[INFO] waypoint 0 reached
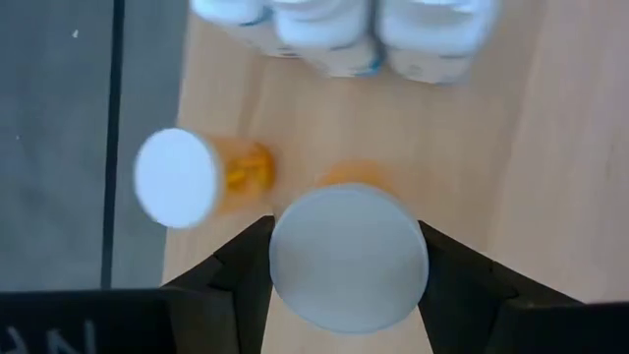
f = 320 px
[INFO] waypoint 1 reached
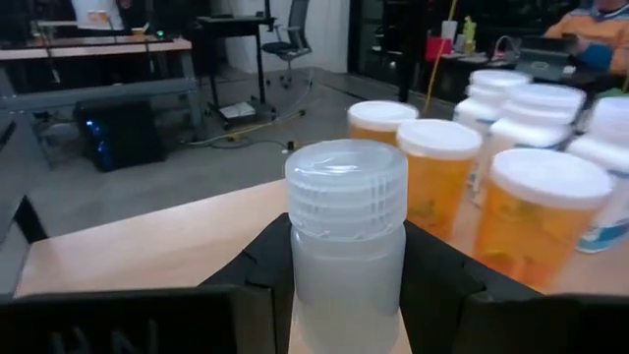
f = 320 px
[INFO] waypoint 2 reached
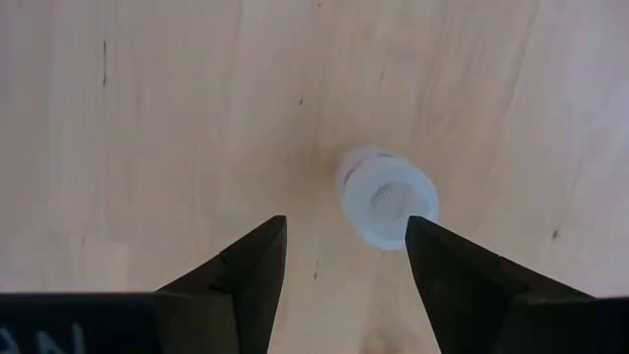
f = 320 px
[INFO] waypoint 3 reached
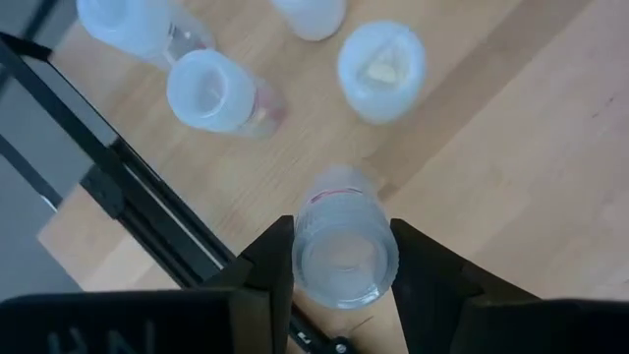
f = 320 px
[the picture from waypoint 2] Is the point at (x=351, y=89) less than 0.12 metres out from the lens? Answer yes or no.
No

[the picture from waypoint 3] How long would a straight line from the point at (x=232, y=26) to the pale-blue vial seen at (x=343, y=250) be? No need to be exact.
0.16 metres

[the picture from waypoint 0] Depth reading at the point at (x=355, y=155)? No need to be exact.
0.18 metres

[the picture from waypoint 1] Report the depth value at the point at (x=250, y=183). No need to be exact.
2.20 metres

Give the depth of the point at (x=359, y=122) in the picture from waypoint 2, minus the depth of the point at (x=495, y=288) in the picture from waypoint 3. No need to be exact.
0.10 metres

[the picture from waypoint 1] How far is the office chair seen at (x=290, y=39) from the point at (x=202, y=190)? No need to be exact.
2.29 metres

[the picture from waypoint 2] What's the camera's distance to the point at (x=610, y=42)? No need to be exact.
0.16 metres

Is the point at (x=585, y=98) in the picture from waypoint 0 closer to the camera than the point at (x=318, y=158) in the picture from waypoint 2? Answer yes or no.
No

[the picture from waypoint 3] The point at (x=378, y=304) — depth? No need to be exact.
0.33 metres

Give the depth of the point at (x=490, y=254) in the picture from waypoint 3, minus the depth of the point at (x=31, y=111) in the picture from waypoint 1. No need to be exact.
-1.99 metres

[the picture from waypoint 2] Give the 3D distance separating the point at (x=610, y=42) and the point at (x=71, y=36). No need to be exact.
0.27 metres

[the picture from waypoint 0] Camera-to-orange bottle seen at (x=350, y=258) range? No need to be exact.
0.08 metres

